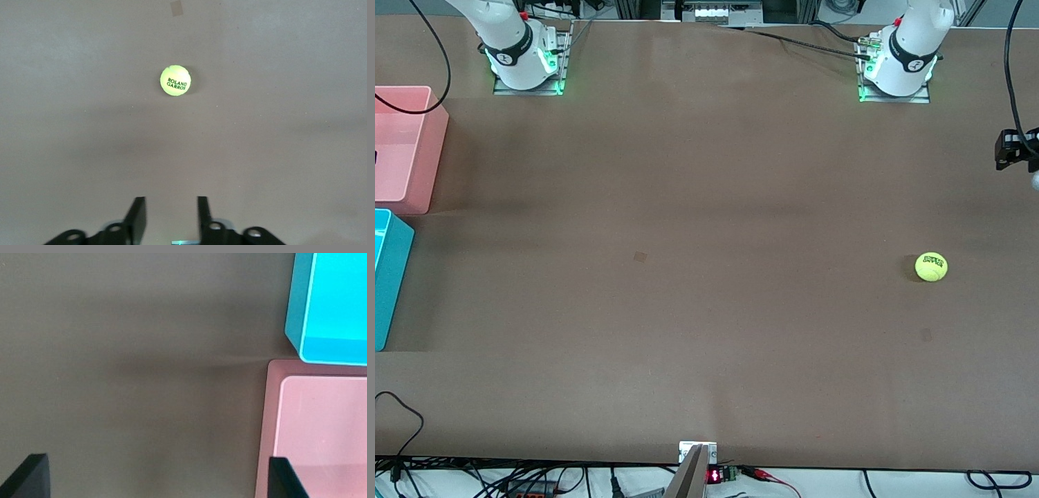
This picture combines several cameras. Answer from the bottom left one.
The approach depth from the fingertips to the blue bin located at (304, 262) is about 37.4 cm.
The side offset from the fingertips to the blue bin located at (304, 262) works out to 18.0 cm to the right.
